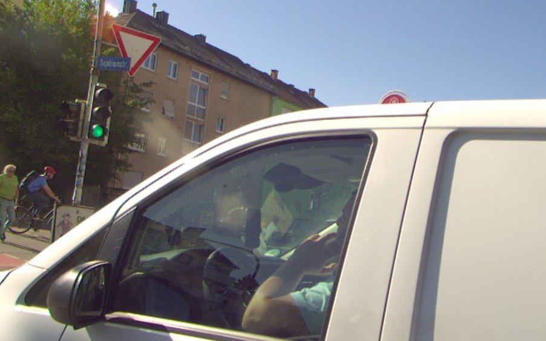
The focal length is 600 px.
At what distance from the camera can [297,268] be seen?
308cm

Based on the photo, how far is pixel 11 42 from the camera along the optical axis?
2746 cm

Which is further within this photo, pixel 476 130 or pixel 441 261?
pixel 441 261

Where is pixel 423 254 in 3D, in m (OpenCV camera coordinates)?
(0.41, 0.22, 1.59)

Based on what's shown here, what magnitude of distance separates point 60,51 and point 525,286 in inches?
1181

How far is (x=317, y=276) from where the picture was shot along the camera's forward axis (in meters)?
3.17

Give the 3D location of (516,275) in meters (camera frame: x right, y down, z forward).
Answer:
(0.61, 0.26, 1.46)

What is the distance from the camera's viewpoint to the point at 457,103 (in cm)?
131

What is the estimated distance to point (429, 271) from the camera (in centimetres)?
157

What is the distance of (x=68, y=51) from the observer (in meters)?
27.7

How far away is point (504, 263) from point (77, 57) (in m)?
30.4

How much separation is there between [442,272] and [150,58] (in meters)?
9.28

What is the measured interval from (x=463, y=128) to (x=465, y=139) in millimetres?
52

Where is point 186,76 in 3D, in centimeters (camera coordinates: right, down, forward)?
(-635, -668, 4595)

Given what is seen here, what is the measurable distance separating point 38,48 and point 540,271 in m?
29.1

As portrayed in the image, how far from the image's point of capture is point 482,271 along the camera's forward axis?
1508mm

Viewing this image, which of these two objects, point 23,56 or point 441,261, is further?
point 23,56

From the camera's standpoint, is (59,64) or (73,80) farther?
(59,64)

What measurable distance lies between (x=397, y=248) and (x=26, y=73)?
28665mm

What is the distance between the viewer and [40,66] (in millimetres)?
27232

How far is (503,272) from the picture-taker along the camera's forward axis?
4.84 feet

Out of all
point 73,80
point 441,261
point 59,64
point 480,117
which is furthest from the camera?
point 59,64

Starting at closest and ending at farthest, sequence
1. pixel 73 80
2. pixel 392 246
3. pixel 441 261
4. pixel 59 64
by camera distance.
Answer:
pixel 392 246, pixel 441 261, pixel 73 80, pixel 59 64
